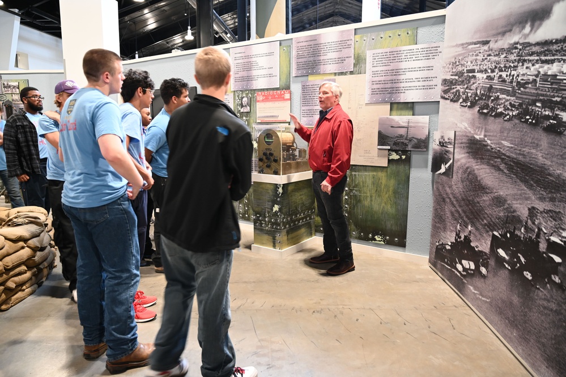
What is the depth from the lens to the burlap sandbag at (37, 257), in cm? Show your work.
Edges: (27, 267), (50, 248)
Physical size parallel to the image plane: about 26.1 cm
Apparent size = sqrt((50 - 27)^2 + (267 - 248)^2) = 30 px
Focal length: about 360 px
Distance from the camera = focal length * physical size / apparent size = 360 * 26.1 / 30 = 313.2 cm
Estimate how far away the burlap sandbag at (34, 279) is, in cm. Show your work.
Edges: (20, 290), (49, 268)
Physical size parallel to the image plane: about 32.3 cm
Apparent size = sqrt((49 - 20)^2 + (290 - 268)^2) = 36 px
Distance from the camera = focal length * physical size / apparent size = 360 * 32.3 / 36 = 323.0 cm
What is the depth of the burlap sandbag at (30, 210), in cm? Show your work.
Edges: (8, 212), (47, 212)
Physical size parallel to the image plane: about 36.6 cm
Apparent size = 47 - 8 = 39 px
Distance from the camera = focal length * physical size / apparent size = 360 * 36.6 / 39 = 337.8 cm
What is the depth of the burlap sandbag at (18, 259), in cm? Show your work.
Edges: (3, 266), (33, 251)
Physical size parallel to the image plane: about 26.6 cm
Apparent size = sqrt((33 - 3)^2 + (266 - 251)^2) = 34 px
Distance from the camera = focal length * physical size / apparent size = 360 * 26.6 / 34 = 281.6 cm
